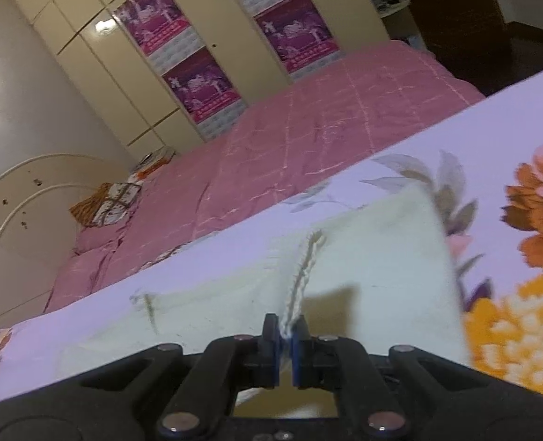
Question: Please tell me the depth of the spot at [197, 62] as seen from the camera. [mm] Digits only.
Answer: 2184

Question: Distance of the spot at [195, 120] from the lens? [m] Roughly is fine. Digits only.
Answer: 2.44

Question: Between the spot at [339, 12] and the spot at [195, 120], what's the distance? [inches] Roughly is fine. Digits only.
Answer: 50

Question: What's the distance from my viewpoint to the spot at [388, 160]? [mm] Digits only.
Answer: 314

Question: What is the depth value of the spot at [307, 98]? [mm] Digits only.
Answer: 1475

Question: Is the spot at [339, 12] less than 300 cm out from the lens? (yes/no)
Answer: Yes

